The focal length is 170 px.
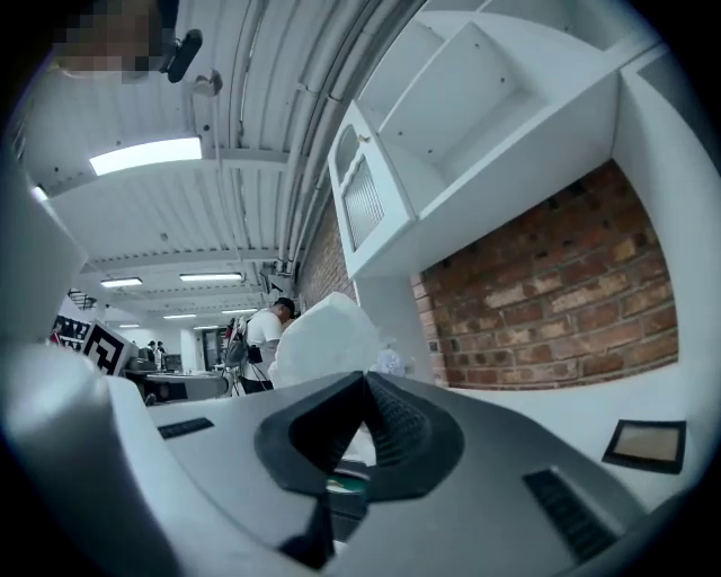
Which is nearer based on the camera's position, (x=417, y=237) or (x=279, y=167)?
(x=417, y=237)

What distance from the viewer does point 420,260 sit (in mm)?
492

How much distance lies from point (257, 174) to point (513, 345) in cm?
238.0

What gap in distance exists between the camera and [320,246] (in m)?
1.92

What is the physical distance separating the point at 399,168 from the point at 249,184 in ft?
6.73

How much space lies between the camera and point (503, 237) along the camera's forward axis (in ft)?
1.26

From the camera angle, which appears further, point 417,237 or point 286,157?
point 286,157

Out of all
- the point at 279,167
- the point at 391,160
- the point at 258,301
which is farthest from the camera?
the point at 258,301

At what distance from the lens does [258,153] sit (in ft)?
3.83

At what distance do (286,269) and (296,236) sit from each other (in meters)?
1.13

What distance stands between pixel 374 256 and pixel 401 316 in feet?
0.82

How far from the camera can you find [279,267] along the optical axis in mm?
2801

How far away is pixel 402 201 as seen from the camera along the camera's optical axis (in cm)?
29.7

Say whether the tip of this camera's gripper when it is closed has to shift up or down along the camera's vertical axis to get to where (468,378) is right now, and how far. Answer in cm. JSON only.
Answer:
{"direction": "down", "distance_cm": 25.1}

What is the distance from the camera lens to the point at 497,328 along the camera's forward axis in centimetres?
41.4

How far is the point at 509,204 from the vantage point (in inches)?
10.37

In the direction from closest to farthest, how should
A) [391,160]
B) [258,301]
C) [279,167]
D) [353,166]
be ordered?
[391,160]
[353,166]
[279,167]
[258,301]

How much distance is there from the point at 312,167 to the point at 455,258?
4.575 feet

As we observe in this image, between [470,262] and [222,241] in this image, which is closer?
[470,262]

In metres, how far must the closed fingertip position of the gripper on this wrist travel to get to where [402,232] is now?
0.28

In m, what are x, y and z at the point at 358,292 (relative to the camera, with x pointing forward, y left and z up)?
(0.513, 0.020, -0.009)

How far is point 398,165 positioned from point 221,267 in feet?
12.78

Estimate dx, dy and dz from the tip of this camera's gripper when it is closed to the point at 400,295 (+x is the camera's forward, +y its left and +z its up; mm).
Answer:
(478, -130, 31)

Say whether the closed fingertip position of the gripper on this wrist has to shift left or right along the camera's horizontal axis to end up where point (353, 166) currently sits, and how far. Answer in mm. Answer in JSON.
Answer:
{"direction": "left", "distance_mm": 31}

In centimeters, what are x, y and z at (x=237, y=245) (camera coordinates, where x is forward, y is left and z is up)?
(241.8, 216.8, 75.1)

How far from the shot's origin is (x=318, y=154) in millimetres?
1129

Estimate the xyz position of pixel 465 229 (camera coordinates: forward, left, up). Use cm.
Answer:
(34.5, -23.1, 13.9)
